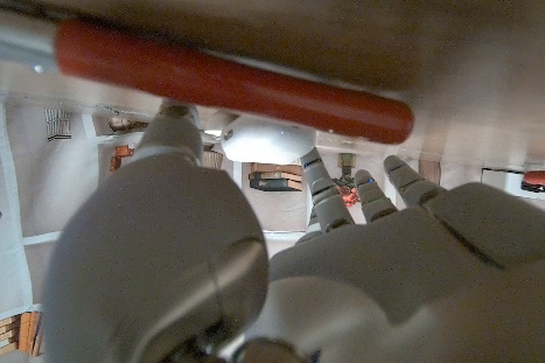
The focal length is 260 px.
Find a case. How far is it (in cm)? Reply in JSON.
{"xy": [266, 141], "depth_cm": 14.0}
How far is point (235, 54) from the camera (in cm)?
6.6
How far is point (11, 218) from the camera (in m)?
0.588
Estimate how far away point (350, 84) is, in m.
0.077
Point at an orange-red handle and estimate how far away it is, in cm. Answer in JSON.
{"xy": [226, 83], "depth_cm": 5.9}
